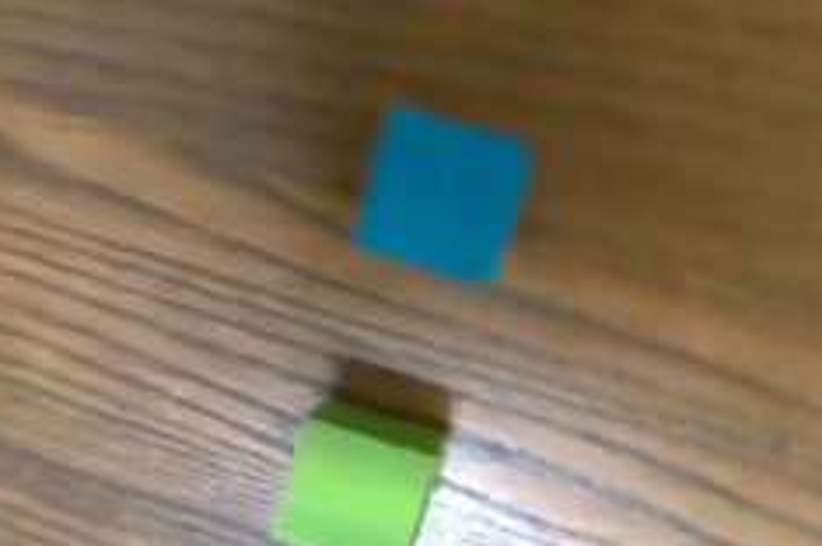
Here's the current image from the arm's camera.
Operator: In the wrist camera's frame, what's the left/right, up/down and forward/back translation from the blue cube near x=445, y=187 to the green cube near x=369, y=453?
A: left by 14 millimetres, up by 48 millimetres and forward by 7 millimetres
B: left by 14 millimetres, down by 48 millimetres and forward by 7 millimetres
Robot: B: left by 14 millimetres, down by 48 millimetres and forward by 7 millimetres
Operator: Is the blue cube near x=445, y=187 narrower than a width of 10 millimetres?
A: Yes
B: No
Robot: B: No
